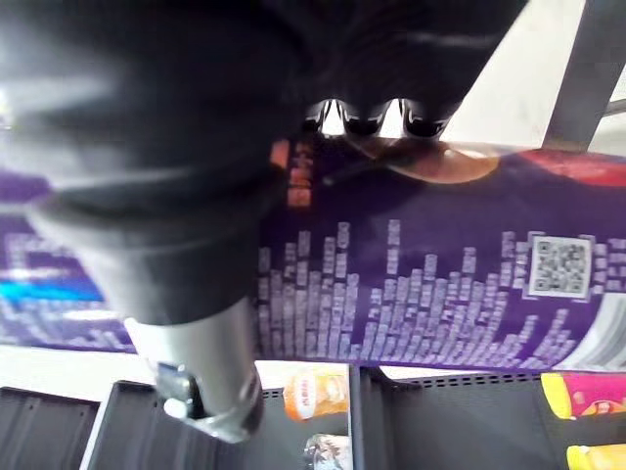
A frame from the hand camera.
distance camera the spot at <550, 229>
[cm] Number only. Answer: 7.8
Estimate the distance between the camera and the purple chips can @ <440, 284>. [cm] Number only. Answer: 7.9
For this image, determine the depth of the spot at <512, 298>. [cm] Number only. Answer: 7.9
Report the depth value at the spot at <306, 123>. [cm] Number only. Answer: 9.7
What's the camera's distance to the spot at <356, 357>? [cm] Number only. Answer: 8.5
